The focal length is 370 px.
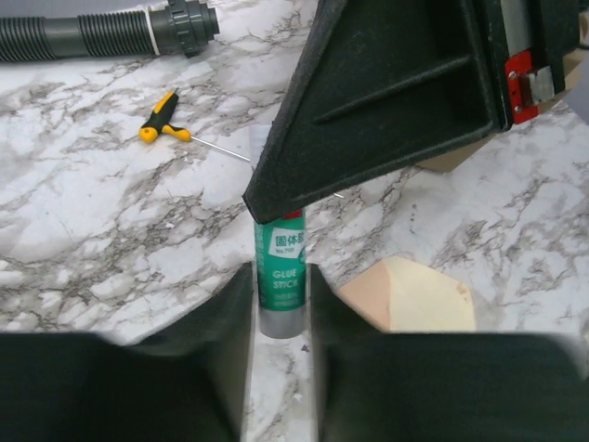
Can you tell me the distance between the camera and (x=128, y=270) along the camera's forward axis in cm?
37.4

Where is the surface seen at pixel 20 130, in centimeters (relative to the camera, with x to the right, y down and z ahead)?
(-31.2, -10.3, 41.6)

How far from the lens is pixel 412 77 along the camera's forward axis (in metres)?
0.11

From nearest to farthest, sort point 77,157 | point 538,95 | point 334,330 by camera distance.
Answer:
point 334,330 < point 538,95 < point 77,157

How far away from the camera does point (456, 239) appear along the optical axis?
0.46 metres

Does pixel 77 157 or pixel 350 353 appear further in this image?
pixel 77 157

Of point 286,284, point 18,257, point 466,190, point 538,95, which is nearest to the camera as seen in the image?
point 538,95

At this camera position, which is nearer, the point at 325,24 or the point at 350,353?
the point at 350,353

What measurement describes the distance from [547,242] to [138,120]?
0.55 meters

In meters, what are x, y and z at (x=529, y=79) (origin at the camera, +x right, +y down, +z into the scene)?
(0.066, -0.040, 0.100)

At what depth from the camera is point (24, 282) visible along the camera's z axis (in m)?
0.35

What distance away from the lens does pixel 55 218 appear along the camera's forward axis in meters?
0.38

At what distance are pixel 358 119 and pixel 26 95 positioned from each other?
0.48 metres

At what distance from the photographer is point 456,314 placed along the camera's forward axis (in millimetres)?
407

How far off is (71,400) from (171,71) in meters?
0.52

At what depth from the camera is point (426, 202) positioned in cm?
47.1

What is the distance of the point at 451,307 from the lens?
0.41 metres

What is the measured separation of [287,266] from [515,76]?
95mm

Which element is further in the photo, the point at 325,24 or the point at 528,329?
the point at 528,329

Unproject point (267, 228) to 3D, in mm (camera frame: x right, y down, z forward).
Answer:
(-10, 3, 135)

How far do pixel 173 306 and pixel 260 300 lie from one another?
0.25m

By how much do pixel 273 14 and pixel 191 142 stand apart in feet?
0.89

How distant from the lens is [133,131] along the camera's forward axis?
44.1cm
